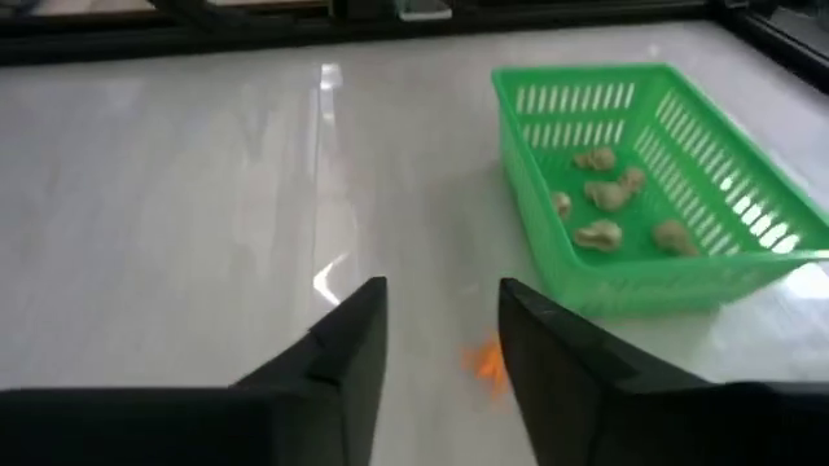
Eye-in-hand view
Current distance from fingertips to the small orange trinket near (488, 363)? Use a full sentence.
The small orange trinket near (488, 363) lies roughly 0.094 metres from the fingertips.
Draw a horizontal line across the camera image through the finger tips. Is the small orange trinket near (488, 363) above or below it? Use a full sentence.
In the camera image, the small orange trinket near (488, 363) is below the finger tips.
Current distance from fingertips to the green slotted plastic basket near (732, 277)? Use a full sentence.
The green slotted plastic basket near (732, 277) lies roughly 0.137 metres from the fingertips.
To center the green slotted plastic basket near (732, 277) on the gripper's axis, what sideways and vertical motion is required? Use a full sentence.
Aligning the claw with the green slotted plastic basket near (732, 277) in the gripper's own frame takes 0.122 metres to the right and 0.023 metres down.
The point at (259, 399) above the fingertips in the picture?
No.
